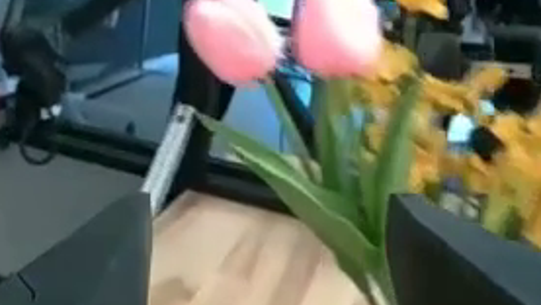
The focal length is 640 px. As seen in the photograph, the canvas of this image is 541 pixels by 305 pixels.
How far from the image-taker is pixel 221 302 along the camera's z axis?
580mm

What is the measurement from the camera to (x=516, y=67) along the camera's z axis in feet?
1.61

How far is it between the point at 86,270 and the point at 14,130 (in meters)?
0.83

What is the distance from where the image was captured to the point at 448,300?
87 millimetres

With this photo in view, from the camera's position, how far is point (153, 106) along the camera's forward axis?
3.44 m

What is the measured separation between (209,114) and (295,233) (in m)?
0.17

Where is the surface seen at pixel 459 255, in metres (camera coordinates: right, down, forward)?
(0.024, 0.013, 0.083)

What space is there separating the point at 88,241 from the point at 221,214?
2.168ft

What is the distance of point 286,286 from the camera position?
0.62 m

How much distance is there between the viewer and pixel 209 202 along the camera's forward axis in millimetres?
769

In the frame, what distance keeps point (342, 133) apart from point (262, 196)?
502 millimetres

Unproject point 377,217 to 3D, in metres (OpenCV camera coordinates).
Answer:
(0.043, 0.026, 0.264)

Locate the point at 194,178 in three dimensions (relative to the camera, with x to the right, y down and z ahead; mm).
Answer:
(-96, 32, 783)

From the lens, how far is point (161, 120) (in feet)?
10.68

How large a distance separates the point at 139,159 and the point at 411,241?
751 mm

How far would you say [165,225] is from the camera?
0.70 metres

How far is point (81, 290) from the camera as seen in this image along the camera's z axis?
0.07 m
